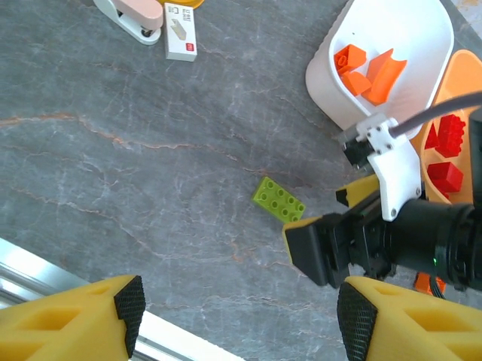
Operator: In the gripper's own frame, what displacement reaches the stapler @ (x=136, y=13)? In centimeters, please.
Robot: 9.8cm left, then 9.3cm up, then 24.1cm forward
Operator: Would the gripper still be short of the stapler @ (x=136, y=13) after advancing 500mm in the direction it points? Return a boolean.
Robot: False
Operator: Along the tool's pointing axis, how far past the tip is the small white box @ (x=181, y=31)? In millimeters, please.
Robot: About 275mm
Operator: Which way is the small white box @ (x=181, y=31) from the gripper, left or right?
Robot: Left
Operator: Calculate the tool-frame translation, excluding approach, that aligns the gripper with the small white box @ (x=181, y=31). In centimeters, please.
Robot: 6.3cm left, then 7.9cm up
